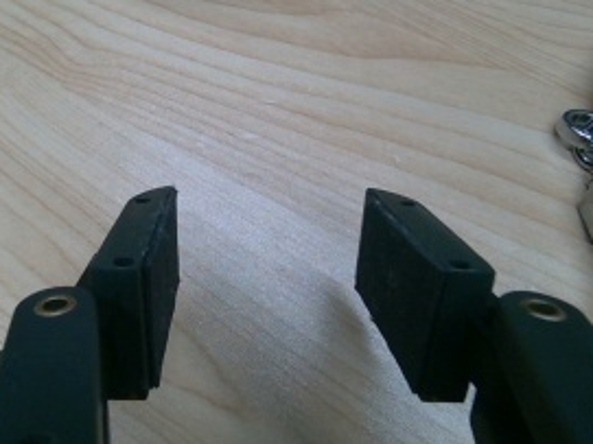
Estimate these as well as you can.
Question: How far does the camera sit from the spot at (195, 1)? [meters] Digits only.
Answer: 0.169

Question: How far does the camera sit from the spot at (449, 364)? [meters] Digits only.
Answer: 0.078

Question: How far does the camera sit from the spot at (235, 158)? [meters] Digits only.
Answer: 0.136

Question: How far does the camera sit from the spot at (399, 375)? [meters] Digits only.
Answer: 0.112

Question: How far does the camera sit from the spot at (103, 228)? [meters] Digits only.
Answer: 0.121

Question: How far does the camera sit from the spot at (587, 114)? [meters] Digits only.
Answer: 0.149

